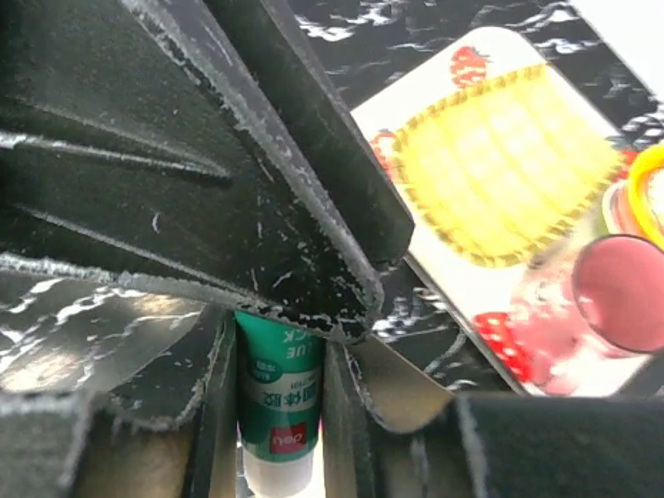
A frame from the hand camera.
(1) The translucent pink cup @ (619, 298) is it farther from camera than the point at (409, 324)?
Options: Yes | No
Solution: No
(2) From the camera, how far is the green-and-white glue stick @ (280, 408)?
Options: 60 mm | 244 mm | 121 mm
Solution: 121 mm
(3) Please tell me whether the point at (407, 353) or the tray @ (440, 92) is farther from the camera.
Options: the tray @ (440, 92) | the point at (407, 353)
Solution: the tray @ (440, 92)
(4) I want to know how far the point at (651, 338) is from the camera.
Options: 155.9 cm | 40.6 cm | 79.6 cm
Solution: 40.6 cm
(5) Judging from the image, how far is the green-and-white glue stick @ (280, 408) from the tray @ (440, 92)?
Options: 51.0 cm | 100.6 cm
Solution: 51.0 cm
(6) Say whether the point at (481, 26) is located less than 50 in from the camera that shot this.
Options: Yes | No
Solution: Yes
